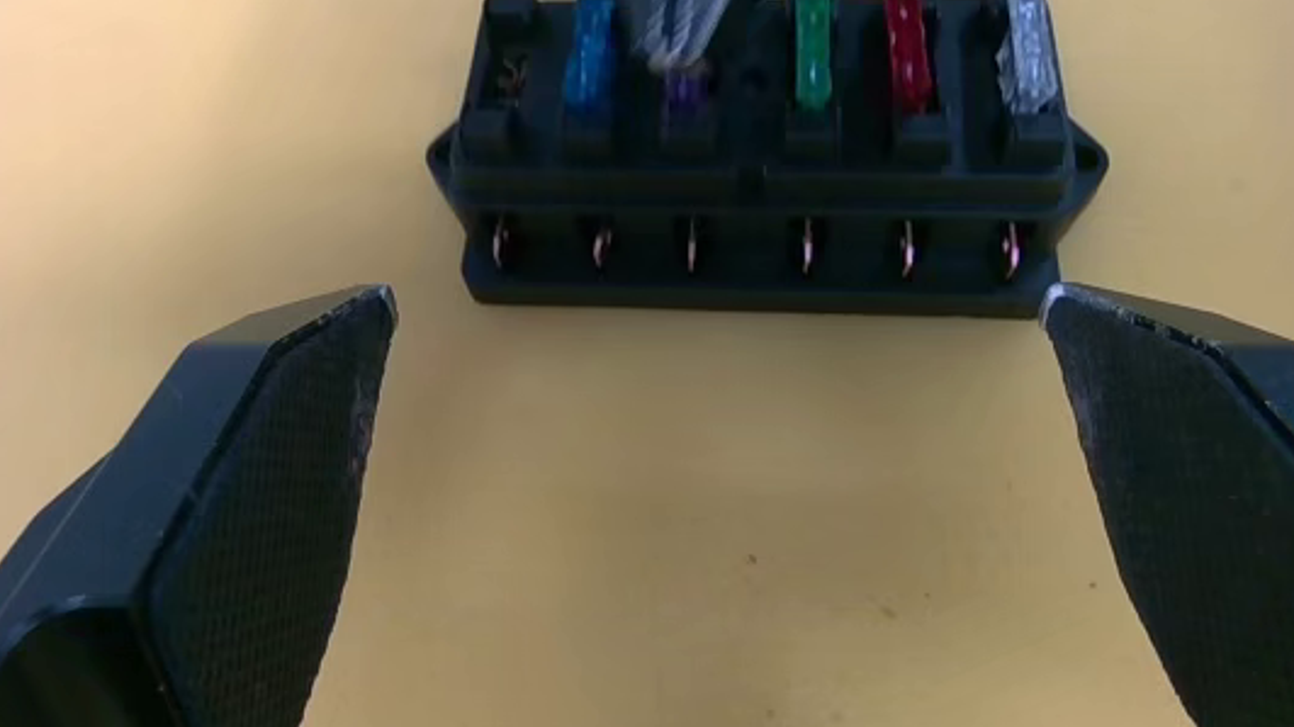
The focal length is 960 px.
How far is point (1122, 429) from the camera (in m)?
0.09
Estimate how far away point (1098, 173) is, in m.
0.14
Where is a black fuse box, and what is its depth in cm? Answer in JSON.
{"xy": [767, 188], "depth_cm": 13.5}
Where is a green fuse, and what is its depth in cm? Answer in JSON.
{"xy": [811, 1], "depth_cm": 13.7}
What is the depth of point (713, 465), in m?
0.14
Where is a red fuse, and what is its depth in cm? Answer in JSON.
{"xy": [913, 86], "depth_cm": 13.1}
